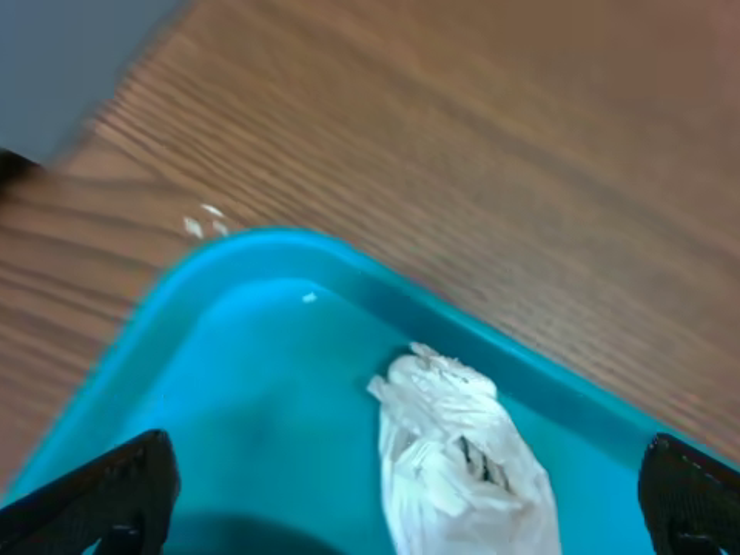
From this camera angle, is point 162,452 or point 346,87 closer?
point 162,452

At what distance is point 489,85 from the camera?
0.678 ft

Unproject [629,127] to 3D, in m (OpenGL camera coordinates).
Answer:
(0.109, 0.063, -0.202)

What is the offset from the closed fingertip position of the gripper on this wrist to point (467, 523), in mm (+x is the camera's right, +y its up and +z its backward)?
(22, -37, -49)

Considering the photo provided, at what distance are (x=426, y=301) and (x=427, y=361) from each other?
0.023 metres

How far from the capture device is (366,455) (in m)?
0.175

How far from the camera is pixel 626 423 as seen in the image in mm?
164

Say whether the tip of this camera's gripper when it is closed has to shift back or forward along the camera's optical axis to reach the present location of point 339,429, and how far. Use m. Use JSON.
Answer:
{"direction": "forward", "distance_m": 0.083}

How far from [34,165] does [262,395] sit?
5.03 inches

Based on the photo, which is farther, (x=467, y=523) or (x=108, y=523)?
(x=467, y=523)

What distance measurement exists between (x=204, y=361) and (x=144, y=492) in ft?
0.323

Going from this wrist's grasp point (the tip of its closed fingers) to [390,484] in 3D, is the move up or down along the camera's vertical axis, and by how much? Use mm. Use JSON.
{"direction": "down", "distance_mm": 31}

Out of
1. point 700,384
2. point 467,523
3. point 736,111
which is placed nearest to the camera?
point 467,523

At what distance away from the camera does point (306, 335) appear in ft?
0.605

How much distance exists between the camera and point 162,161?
0.202 metres

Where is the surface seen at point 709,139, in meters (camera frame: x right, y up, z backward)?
(0.144, 0.058, -0.200)

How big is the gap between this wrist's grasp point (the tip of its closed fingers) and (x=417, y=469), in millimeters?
65

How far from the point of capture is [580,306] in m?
0.187

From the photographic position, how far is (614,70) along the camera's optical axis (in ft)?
0.680

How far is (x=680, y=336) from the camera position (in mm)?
183

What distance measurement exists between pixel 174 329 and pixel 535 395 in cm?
12.9

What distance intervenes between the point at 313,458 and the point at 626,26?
22.2 cm

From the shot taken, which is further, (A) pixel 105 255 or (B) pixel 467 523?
(A) pixel 105 255

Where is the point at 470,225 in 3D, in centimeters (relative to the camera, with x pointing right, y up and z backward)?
(4.0, 2.0, -19.4)

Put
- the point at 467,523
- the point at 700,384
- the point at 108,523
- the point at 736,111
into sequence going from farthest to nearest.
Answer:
the point at 736,111 → the point at 700,384 → the point at 467,523 → the point at 108,523

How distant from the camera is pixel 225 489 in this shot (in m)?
0.174

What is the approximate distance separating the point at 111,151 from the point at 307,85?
82 millimetres
